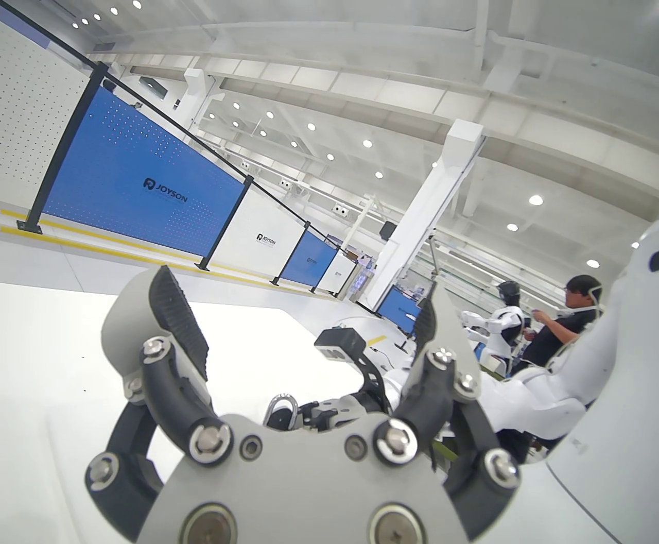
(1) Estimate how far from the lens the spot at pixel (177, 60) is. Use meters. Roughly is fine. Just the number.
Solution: 5.5
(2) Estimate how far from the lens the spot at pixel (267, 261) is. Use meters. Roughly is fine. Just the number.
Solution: 3.6
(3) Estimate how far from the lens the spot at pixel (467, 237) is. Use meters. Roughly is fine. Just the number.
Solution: 5.5
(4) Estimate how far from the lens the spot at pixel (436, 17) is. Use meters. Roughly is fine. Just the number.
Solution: 2.7
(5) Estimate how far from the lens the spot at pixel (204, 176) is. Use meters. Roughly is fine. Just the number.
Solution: 2.2
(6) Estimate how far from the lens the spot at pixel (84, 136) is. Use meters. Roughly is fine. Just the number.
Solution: 1.5
